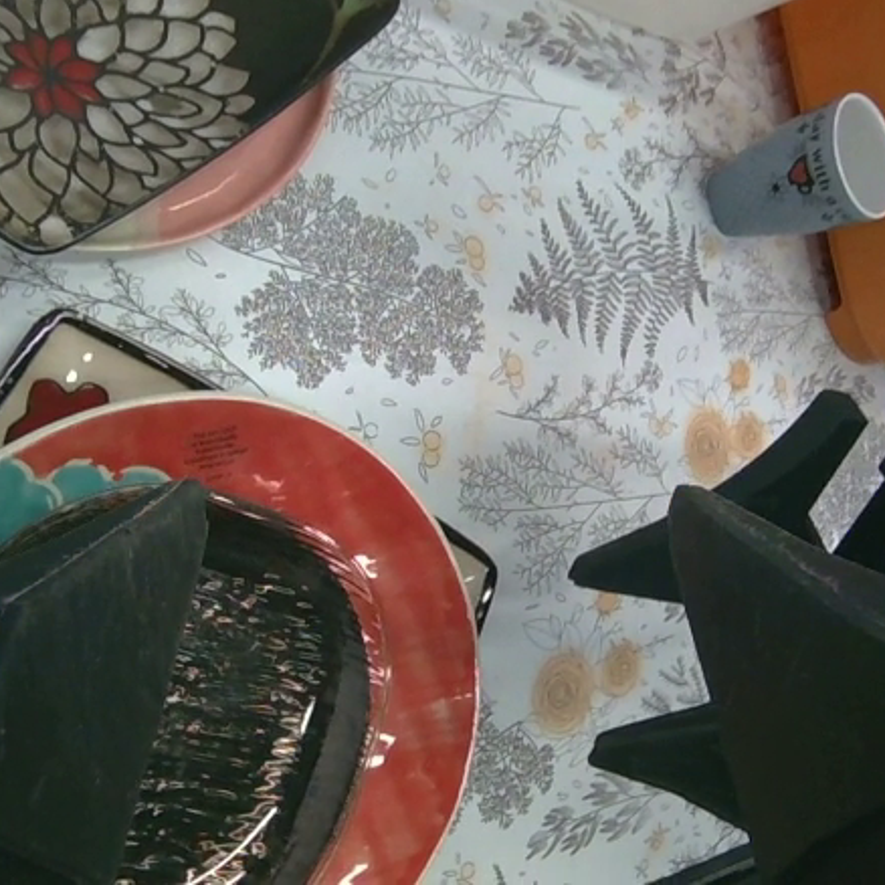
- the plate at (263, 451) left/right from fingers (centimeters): 6.2 left
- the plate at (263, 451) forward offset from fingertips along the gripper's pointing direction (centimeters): 8.5
